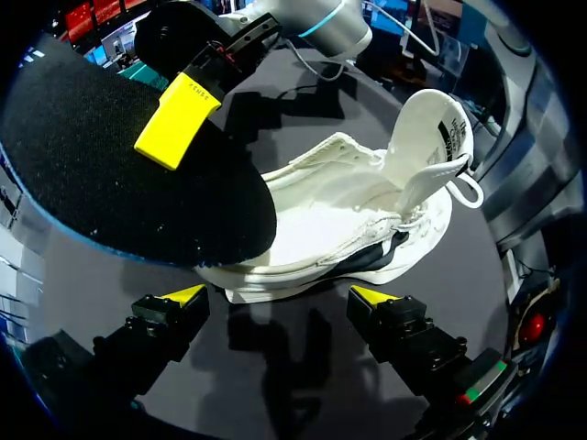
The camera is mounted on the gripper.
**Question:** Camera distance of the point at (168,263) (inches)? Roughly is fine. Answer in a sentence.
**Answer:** From the lens, the point at (168,263) is about 2 in away.

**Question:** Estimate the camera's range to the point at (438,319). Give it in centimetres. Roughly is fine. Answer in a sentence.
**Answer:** The point at (438,319) sits 16 cm from the camera.

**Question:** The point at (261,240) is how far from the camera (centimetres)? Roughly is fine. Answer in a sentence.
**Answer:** Looking through the camera, the point at (261,240) is about 10 cm away.

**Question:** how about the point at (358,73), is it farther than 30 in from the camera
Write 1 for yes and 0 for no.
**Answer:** 0

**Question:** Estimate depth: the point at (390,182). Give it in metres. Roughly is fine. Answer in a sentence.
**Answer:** The point at (390,182) appears at a camera distance of 0.15 m.

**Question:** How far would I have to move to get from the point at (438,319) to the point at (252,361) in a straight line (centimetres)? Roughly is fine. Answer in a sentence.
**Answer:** The Euclidean distance from the point at (438,319) to the point at (252,361) measures 22 cm.

